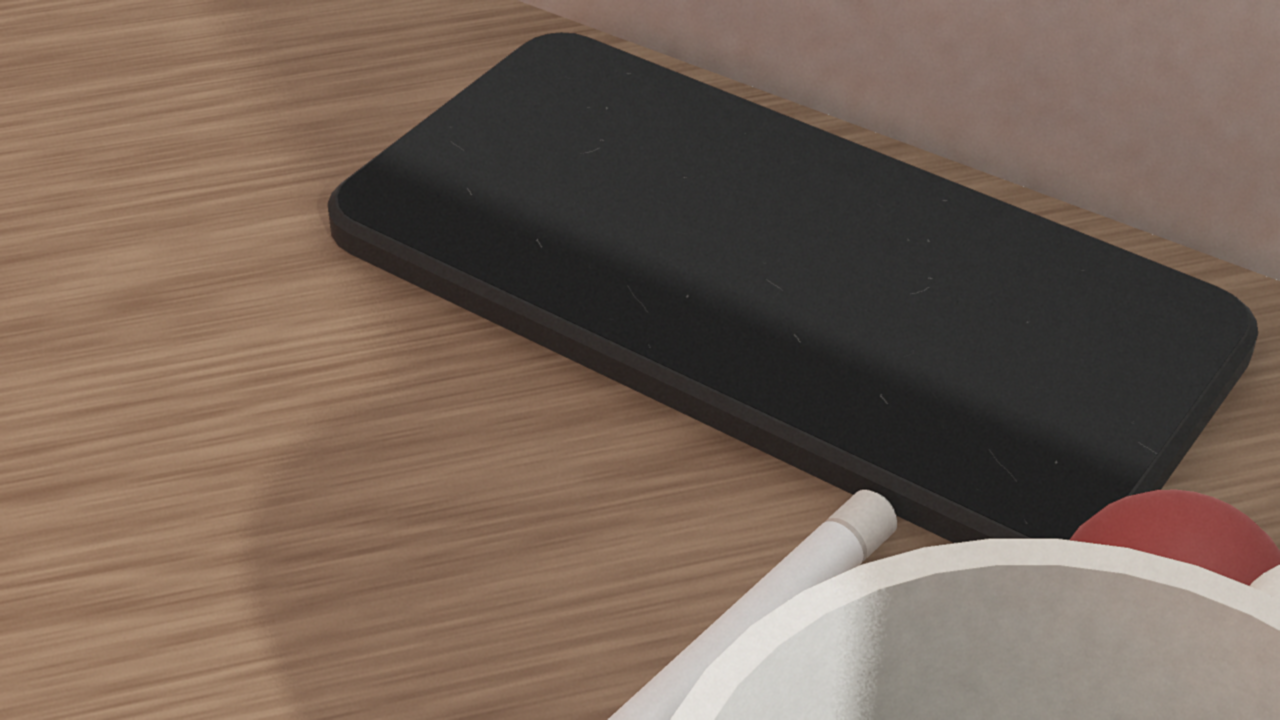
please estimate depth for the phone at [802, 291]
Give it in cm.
About 36 cm.
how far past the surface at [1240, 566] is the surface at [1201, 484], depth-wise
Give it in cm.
About 6 cm.
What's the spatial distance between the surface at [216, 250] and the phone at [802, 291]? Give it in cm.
About 11 cm.
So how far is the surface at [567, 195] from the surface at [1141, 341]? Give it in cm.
About 11 cm.
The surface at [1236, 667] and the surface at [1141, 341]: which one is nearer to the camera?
The surface at [1236, 667].
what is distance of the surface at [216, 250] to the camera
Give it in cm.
About 38 cm.
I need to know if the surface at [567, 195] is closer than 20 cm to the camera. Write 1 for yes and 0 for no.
0
